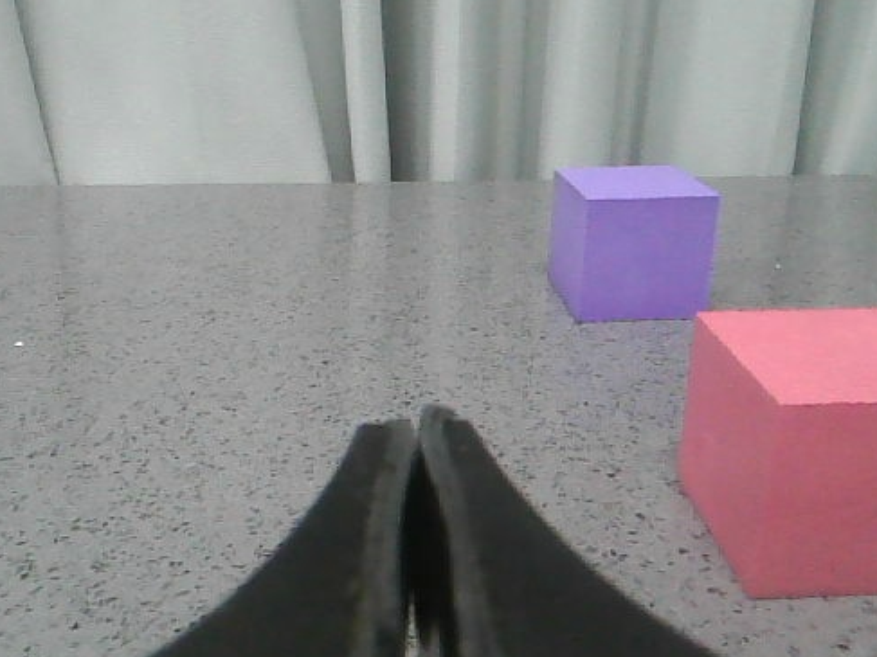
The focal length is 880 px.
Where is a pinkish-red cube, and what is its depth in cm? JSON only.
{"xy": [832, 454], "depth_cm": 22.4}
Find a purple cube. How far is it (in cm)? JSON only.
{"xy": [632, 229], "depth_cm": 39.6}
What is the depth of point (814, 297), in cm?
44.0
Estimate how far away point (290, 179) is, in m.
0.661
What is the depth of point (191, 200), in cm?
61.0
